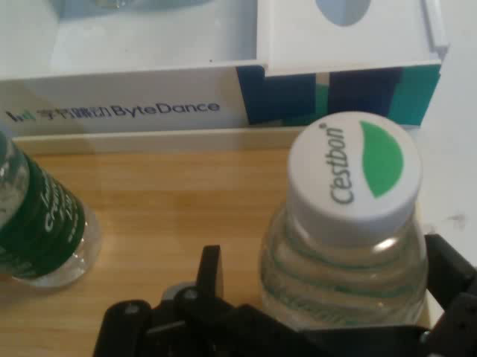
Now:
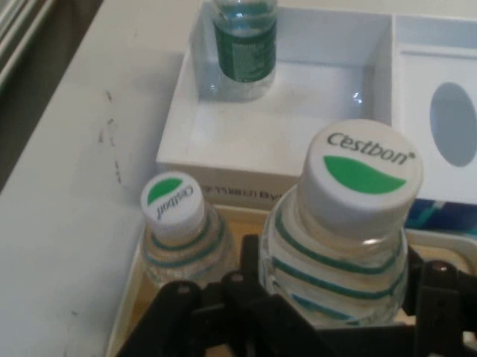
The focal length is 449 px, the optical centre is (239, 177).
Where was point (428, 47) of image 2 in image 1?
out of view
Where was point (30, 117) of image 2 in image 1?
out of view
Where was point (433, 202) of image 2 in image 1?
[315, 77]
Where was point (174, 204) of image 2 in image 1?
out of view
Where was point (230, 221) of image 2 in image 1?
[97, 155]
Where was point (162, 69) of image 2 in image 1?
out of view
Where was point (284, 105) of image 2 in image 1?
[163, 10]
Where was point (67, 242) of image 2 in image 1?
out of view
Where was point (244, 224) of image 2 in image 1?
[114, 156]
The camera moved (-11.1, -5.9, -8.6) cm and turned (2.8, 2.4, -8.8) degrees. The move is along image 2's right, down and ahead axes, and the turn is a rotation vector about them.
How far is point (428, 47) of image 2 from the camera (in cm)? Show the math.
In image 1: out of view, so can't triangulate
Estimated depth ≈ 42.3 cm
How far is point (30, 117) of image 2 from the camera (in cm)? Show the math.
In image 1: out of view, so can't triangulate
Estimated depth ≈ 65.8 cm
